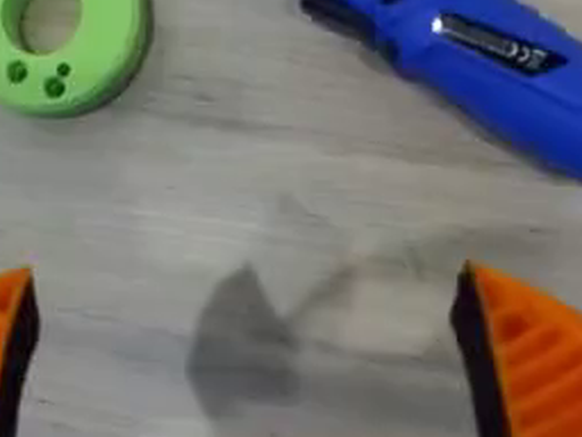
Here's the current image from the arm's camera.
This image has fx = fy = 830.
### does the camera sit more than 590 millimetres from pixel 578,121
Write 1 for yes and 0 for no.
0

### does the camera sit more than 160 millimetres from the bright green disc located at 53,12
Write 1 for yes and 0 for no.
1

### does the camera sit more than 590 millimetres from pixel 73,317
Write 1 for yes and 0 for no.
0

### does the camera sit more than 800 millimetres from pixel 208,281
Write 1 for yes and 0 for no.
0

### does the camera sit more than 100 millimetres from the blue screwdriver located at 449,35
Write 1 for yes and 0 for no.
1

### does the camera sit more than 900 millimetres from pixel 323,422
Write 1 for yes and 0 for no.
0

